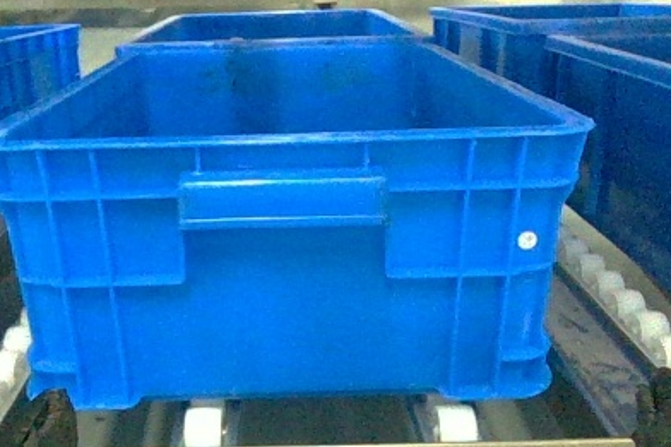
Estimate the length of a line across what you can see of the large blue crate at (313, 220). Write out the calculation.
True size ≈ 28.7 cm
Edge pixels: (9, 228), (559, 215)
Size in pixels = √((559 − 9)² + (228 − 215)²) = 550 px
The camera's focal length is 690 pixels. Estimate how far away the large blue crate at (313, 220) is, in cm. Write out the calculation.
Depth = focal length × true size ÷ size in pixels = 690 × 28.7 ÷ 550 = 36.0 cm
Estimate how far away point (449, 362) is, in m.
0.393
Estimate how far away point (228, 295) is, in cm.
37.1
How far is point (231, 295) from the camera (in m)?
0.371
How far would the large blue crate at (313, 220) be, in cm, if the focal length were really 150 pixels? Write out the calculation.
Depth = focal length × true size ÷ size in pixels = 150 × 28.7 ÷ 550 = 7.8 cm
